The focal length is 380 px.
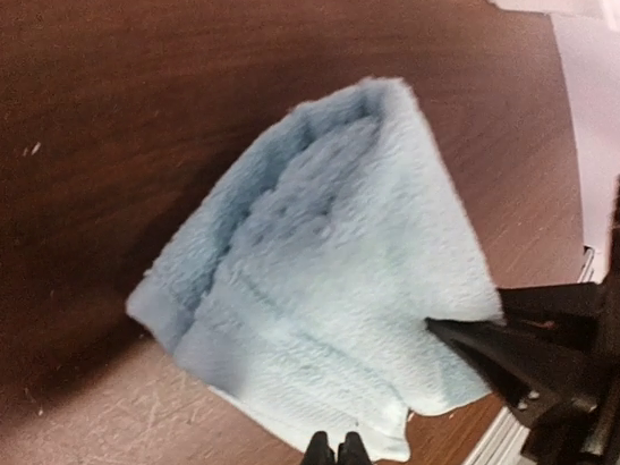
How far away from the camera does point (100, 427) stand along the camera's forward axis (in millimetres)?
108

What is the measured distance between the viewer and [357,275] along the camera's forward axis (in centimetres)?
12.6

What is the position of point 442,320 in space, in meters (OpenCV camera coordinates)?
(0.057, 0.038, 0.155)

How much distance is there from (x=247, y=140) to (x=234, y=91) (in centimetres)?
2.0

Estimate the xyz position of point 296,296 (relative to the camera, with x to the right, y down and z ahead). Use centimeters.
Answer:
(-0.4, 2.1, 12.1)

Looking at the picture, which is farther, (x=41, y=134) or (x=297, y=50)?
(x=297, y=50)

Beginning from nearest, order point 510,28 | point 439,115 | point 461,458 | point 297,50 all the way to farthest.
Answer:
point 297,50 < point 439,115 < point 461,458 < point 510,28

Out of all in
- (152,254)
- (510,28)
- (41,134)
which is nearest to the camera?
(41,134)

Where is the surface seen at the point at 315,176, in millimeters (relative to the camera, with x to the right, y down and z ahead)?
(2, -18, 125)

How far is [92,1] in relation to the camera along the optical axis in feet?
0.333

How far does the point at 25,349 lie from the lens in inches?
3.73

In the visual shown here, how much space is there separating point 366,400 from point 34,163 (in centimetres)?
16.1

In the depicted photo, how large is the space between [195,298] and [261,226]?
0.032 m

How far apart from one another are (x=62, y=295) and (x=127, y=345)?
28mm

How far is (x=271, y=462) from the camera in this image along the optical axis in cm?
15.3

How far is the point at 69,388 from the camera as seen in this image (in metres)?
0.103

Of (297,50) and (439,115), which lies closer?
(297,50)

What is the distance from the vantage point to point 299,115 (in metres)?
0.134

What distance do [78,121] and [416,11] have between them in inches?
7.90

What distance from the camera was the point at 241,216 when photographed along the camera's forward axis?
0.130m

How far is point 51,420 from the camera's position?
3.86 inches

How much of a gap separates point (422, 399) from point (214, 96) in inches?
6.47

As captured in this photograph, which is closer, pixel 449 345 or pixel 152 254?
pixel 152 254
